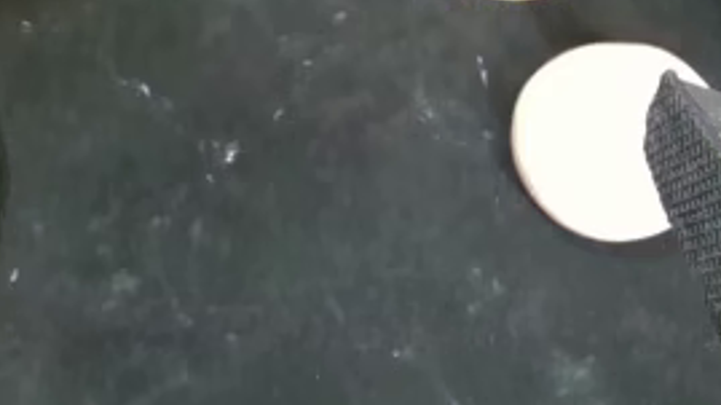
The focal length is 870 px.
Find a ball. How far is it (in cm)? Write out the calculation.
Pixel: (591, 146)
Opposite edges: (573, 232), (626, 43)
Span in pixels = sqrt((626 - 573)**2 + (232 - 43)**2) = 196 px
Real span ~ 7.0 cm
Depth = focal length * real span / span in pixels = 870 * 7.0 / 196 = 31.1 cm
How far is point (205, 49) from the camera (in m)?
0.303
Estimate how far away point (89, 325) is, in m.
0.268
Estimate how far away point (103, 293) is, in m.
0.271
